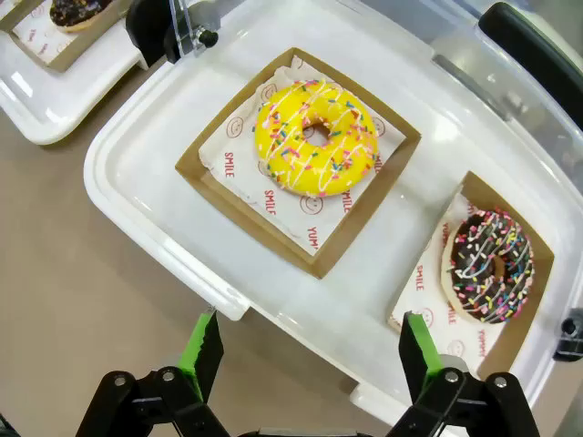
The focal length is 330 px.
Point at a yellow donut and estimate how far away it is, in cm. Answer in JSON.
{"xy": [306, 168], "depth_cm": 22.1}
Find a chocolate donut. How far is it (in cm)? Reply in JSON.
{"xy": [486, 261], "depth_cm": 21.7}
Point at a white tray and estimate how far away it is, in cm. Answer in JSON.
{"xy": [334, 314], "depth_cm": 23.9}
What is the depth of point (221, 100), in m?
0.257
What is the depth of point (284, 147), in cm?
22.2
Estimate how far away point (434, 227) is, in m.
0.259
